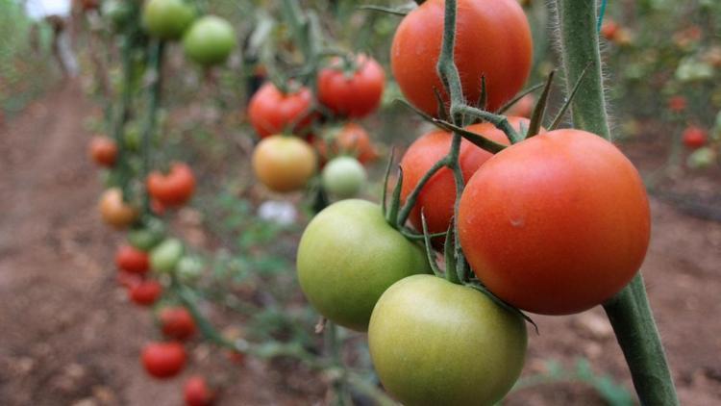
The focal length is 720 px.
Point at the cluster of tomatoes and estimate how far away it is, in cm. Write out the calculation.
Position in the image: (310, 114)
Edges: (264, 184), (378, 63)
Apparent span = √((378 − 264)² + (184 − 63)²) = 166 px
Actual span ≈ 14.9 cm
Depth = focal length × actual span ÷ apparent span = 720 × 14.9 ÷ 166 = 64.6 cm
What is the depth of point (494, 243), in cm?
27.7
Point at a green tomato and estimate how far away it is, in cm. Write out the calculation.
Position in the image: (353, 261)
Edges: (316, 309), (385, 218)
Apparent span = √((385 − 316)² + (309 − 218)²) = 114 px
Actual span ≈ 5.4 cm
Depth = focal length × actual span ÷ apparent span = 720 × 5.4 ÷ 114 = 34.1 cm
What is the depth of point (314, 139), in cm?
69.0
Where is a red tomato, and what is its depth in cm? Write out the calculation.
Position in the image: (555, 222)
Edges: (464, 247), (647, 197)
Apparent span = √((647 − 464)² + (247 − 197)²) = 190 px
Actual span ≈ 7.1 cm
Depth = focal length × actual span ÷ apparent span = 720 × 7.1 ÷ 190 = 26.9 cm
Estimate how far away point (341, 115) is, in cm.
65.9
